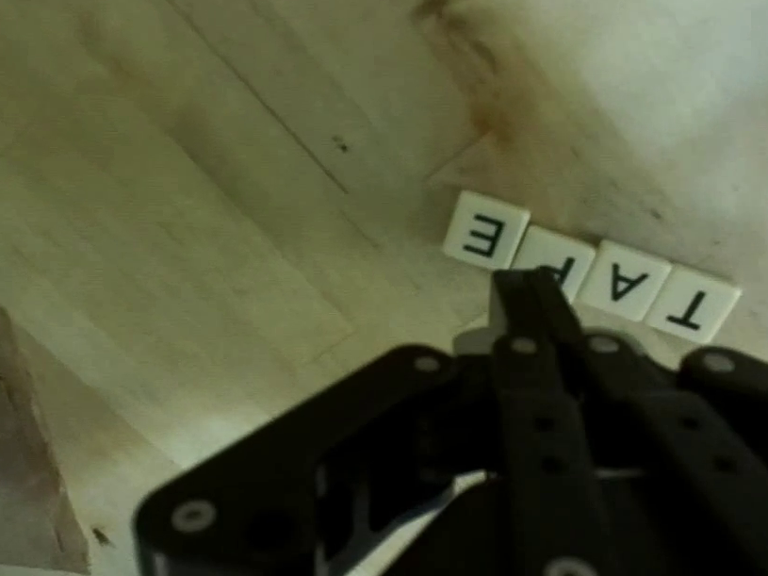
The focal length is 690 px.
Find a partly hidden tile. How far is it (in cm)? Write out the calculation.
Pixel: (696, 299)
Edge pixels: (662, 290), (724, 321)
Apparent size = sqrt((724 - 662)**2 + (321 - 290)**2) = 69 px
True size ~ 1.9 cm
Distance from the camera = focal length * true size / apparent size = 690 * 1.9 / 69 = 19.0 cm
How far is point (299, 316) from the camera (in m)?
0.208
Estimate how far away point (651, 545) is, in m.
0.083
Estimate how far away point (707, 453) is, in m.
0.091
